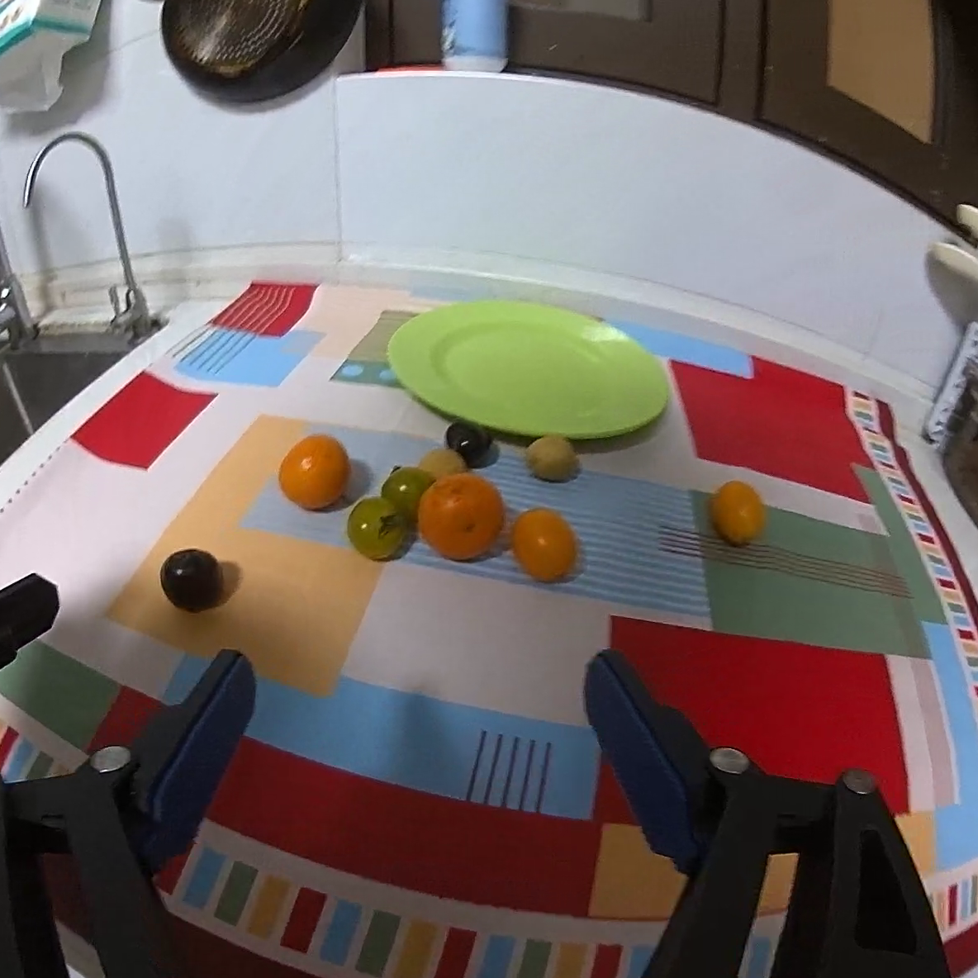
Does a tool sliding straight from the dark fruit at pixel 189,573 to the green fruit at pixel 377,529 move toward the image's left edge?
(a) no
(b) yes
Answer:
(a)
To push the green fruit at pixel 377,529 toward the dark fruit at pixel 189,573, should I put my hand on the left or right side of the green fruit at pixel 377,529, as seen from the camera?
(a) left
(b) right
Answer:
(b)
